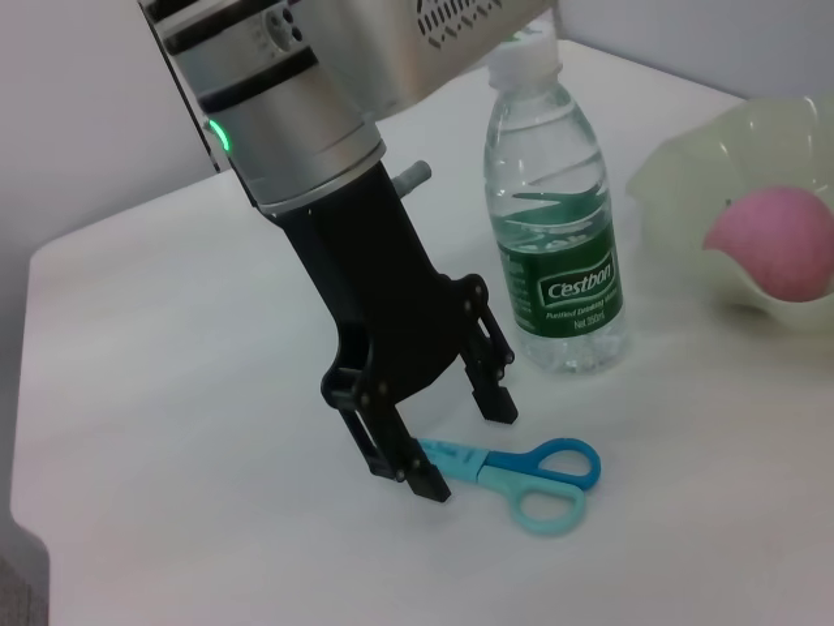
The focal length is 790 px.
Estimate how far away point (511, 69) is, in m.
0.336
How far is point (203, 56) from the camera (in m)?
0.252
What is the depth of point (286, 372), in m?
0.496
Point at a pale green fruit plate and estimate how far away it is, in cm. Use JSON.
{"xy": [678, 183], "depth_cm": 47.7}
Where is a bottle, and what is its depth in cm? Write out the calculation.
Position in the image: (554, 249)
Edge pixels: (486, 204), (607, 187)
Size in the image = sqrt((607 - 486)^2 + (204 - 187)^2) = 122 px
Physical size ≈ 5.8 cm
Depth = focal length * physical size / size in the image = 790 * 5.8 / 122 = 37.6 cm
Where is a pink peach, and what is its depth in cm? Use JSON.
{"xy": [778, 240], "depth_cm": 39.3}
